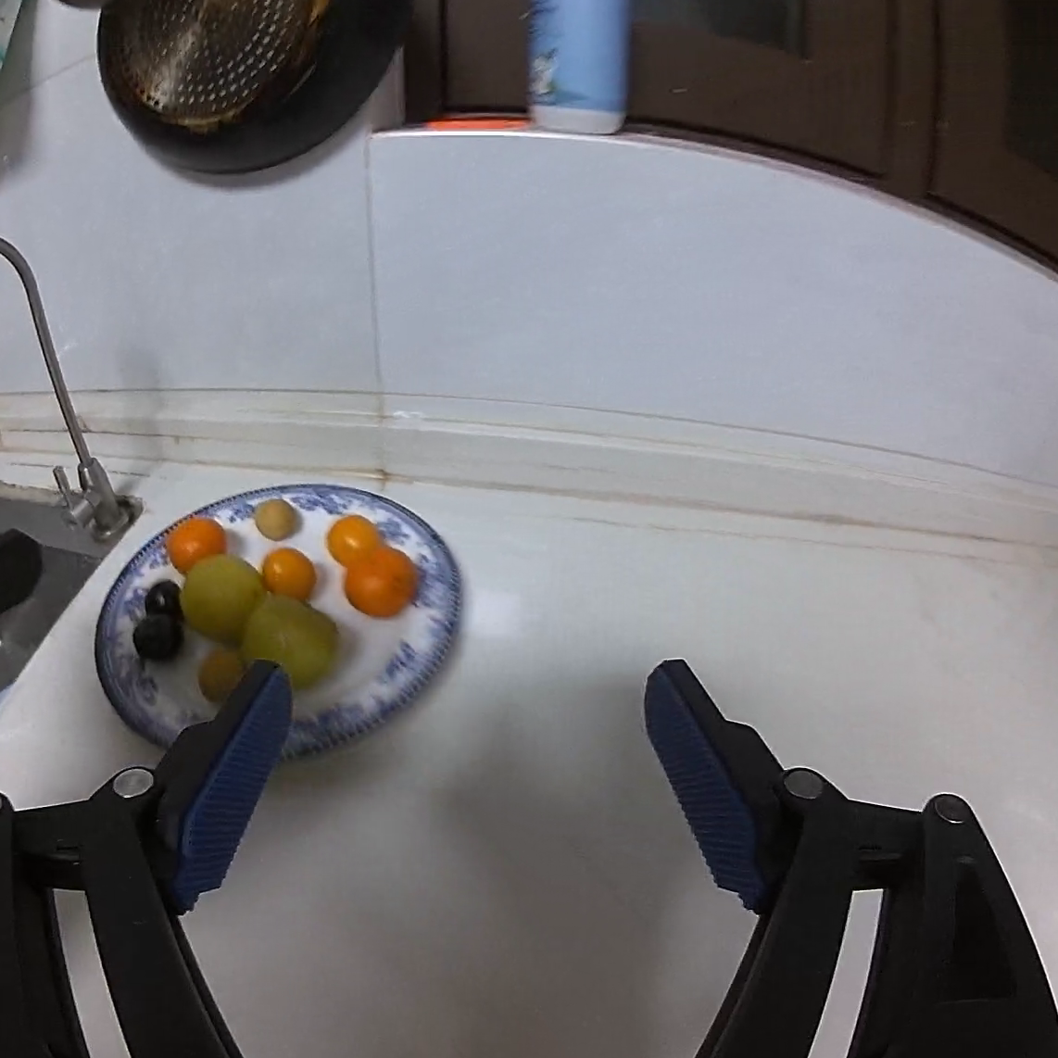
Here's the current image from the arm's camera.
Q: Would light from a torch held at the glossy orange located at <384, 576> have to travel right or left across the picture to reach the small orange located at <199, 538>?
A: left
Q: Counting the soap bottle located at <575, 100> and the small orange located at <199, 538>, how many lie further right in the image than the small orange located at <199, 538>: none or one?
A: one
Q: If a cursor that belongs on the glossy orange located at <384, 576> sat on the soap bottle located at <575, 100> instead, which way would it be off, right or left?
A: right
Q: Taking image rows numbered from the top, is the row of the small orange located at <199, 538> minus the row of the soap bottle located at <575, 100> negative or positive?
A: positive
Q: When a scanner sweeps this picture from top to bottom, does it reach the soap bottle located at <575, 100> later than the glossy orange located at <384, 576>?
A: no
